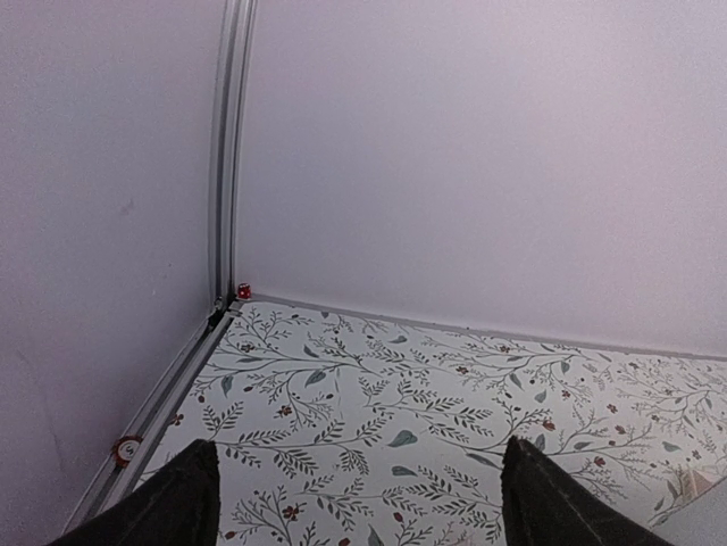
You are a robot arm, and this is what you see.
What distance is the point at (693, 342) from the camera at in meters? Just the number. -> 0.554
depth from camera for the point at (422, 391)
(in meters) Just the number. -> 0.410
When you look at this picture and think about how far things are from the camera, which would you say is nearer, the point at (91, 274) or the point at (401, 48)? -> point at (91, 274)
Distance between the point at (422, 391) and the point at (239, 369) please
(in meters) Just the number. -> 0.203
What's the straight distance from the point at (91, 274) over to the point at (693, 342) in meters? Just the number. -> 0.935
